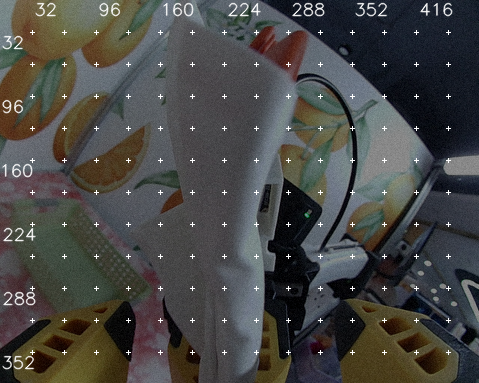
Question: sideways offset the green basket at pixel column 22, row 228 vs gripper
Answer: left by 360 mm

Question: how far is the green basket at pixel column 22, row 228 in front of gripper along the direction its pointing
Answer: approximately 210 mm

